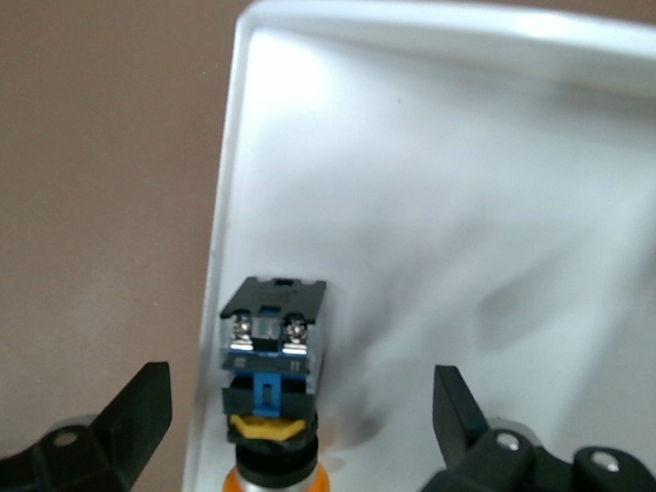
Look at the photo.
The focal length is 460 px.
[request] Fingertips to the button @ (272, 373): how far?
[reply] 15 millimetres
